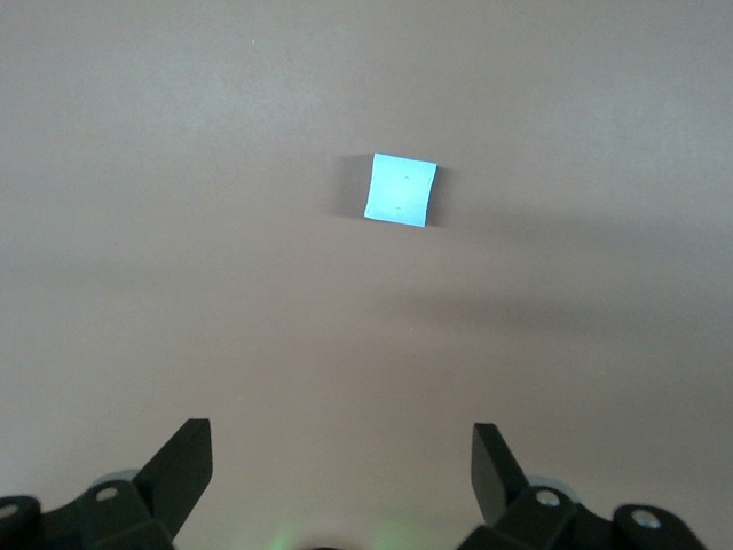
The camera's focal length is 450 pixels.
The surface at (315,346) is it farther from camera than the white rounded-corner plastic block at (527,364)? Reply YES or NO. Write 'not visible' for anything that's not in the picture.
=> not visible
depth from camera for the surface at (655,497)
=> 22.7 in
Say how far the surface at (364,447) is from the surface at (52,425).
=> 16.2 in
